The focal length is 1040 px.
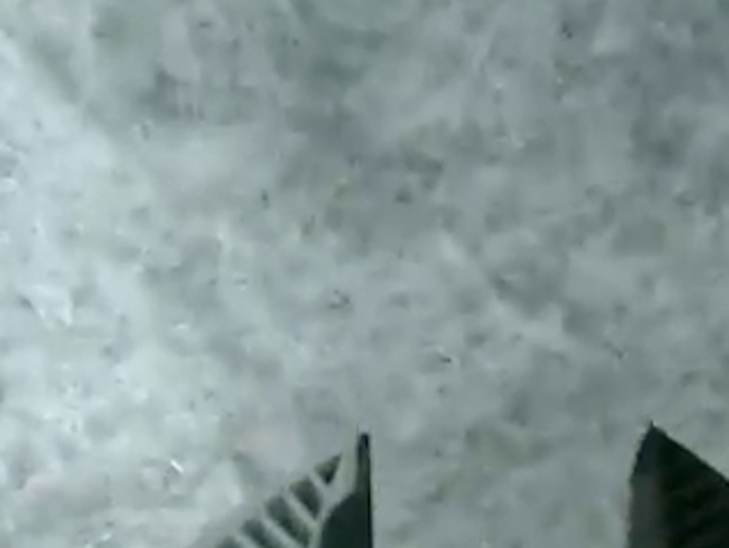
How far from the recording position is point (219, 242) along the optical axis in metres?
0.15

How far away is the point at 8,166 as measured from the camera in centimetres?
14.1

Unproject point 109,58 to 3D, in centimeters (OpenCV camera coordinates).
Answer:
(-3.1, -2.7, 13.3)

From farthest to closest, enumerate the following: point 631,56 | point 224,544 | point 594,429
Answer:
point 594,429
point 631,56
point 224,544

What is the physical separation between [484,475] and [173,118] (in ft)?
0.24

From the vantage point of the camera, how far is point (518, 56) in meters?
0.13

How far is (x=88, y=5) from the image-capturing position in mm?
130

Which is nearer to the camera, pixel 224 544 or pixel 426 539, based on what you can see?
pixel 224 544

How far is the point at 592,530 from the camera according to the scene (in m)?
0.17

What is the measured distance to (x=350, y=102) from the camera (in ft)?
0.44

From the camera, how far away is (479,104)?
0.438ft

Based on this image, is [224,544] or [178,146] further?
[178,146]

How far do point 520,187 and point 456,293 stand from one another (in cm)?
1.9

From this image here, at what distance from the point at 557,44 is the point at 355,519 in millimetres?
63

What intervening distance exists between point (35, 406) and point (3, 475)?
0.050ft

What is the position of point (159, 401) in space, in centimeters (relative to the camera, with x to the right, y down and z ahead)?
(-3.1, 1.9, 16.0)

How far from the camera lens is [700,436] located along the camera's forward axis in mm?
158

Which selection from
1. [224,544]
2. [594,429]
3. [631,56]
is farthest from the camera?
[594,429]

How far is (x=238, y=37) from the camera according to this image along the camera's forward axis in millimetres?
131

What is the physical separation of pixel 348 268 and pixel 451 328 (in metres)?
0.02

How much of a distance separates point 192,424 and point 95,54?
0.06 meters

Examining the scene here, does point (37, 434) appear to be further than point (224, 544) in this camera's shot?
Yes

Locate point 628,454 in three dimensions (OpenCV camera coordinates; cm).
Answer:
(4.2, 2.9, 16.1)
